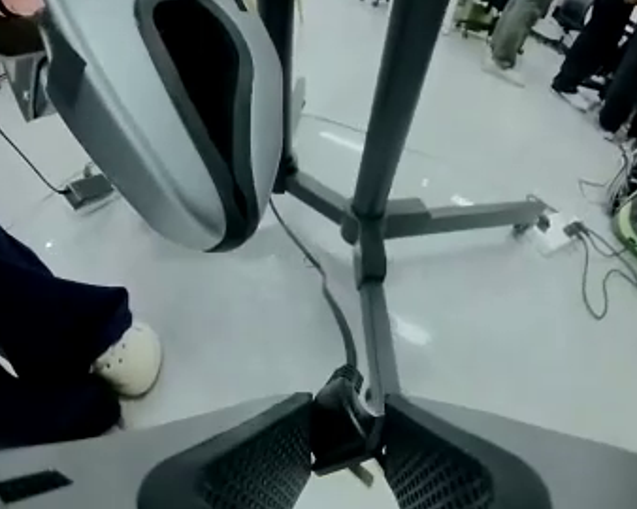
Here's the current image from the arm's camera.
What's the spatial distance between the stand seen at x=394, y=53 and the surface at x=611, y=296 in millimeters? Reply in plain English.
=> The real-world distance between the stand seen at x=394, y=53 and the surface at x=611, y=296 is approximately 804 millimetres.
When you look at this picture and think about how far things are from the camera, which would you say is nearer, the stand seen at x=394, y=53 or the surface at x=526, y=187? Reply in plain English.
=> Of the stand seen at x=394, y=53 and the surface at x=526, y=187, the one in front from the camera's view is the stand seen at x=394, y=53.
Say how far the surface at x=511, y=53 is from the surface at x=225, y=140. Measure in millimeters. Reply in plain English.
=> The segment joining the surface at x=511, y=53 and the surface at x=225, y=140 has a length of 1907 millimetres.
If I'm looking through this camera, how far away is the surface at x=607, y=230 in millimeters? Reply in plain English.
=> From where the picture was taken, the surface at x=607, y=230 is about 651 millimetres away.
Can you tell if the surface at x=225, y=140 is more than 210 millimetres away from the camera? (Y/N)
=> N
Along the viewing direction, how far away is the surface at x=440, y=334 in millimeters? Reply in plain English.
=> The surface at x=440, y=334 is at a depth of 469 millimetres.
